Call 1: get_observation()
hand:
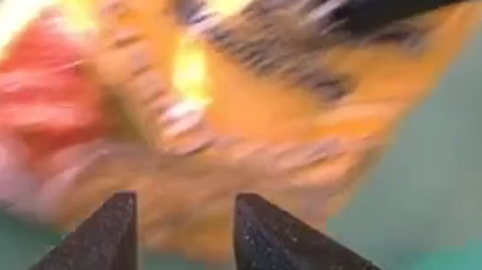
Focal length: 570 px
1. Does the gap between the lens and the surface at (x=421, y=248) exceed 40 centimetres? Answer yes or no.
no
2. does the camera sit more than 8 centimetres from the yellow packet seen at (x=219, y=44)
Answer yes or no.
yes
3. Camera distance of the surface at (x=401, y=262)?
26.3 centimetres
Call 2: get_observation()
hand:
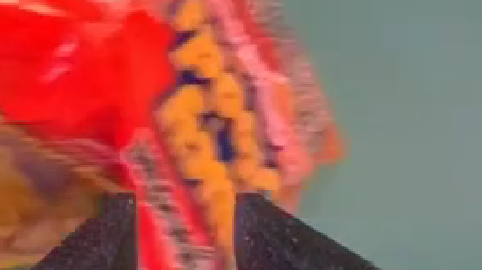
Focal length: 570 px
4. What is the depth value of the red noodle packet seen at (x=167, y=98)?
14.1 centimetres
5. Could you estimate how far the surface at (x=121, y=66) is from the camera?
12.7 centimetres
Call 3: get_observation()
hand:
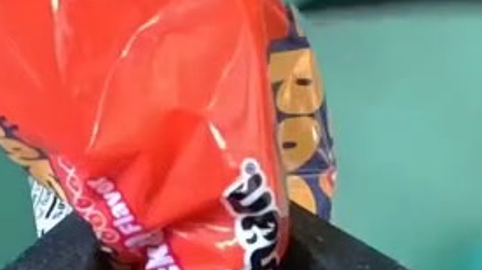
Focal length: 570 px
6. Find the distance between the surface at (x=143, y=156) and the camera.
7.0 centimetres
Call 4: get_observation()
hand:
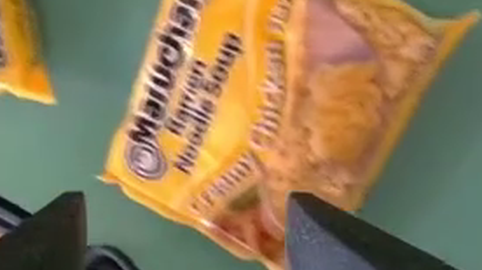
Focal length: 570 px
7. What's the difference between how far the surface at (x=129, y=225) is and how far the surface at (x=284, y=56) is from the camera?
9.1 centimetres
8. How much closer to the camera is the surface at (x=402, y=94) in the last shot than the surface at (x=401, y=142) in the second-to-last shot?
7.0 centimetres
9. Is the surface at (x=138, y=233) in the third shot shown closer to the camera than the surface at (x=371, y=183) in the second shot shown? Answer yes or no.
yes
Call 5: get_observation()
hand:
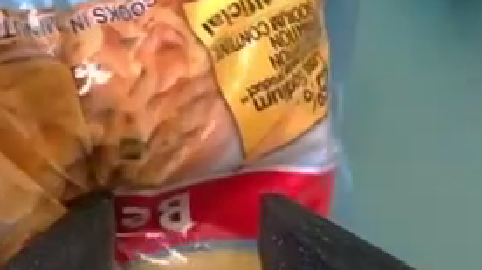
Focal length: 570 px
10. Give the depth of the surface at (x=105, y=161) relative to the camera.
11.4 centimetres
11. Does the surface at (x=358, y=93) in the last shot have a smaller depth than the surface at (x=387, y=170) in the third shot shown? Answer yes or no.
yes
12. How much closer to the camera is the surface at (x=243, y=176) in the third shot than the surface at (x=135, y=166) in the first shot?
6.5 centimetres
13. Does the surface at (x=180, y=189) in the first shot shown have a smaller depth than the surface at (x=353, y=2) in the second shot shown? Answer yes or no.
yes
